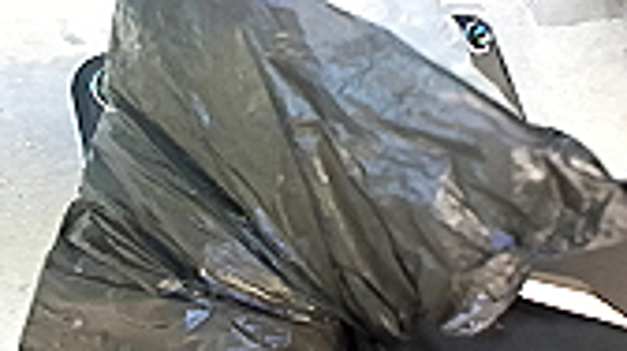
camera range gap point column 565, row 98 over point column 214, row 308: 97.9 centimetres
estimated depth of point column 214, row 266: 13.8 centimetres
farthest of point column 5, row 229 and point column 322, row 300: Point column 5, row 229
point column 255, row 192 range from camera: 14.0 centimetres
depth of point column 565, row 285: 19.1 centimetres
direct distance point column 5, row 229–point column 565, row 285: 79.0 centimetres
